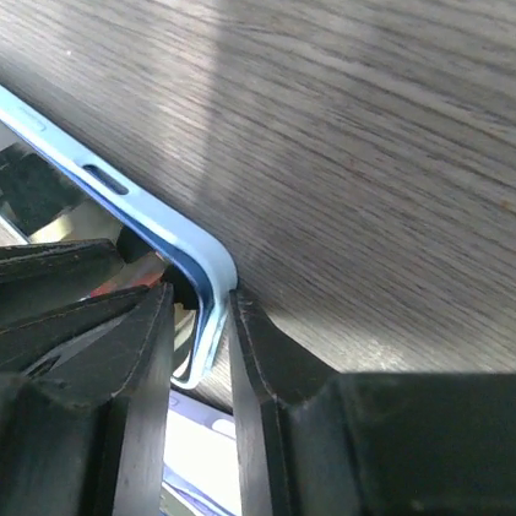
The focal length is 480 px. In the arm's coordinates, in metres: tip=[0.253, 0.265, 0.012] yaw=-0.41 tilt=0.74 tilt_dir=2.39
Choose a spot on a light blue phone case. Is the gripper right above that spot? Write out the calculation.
Light blue phone case: pixel (204, 260)
Spot straight below the gripper: (201, 296)
Gap right in the picture ≈ 0.002 m
Gap up in the picture ≈ 0.016 m
Picture right, in the arm's axes = (cos(yaw), sin(yaw)) = (cos(-0.41), sin(-0.41)) = (0.917, -0.399)
Picture up, in the arm's axes = (-sin(yaw), cos(yaw)) = (0.399, 0.917)
Move = gap right × picture right + gap up × picture up = 0.002 × (0.917, -0.399) + 0.016 × (0.399, 0.917) = (0.008, 0.014) m
Target = tip + move = (0.253, 0.265) + (0.008, 0.014) = (0.261, 0.279) m
Length of the move = √(0.008² + 0.014²) = 0.016 m
Lined up (within 0.02 m)? 0.016 < 0.02, so yes
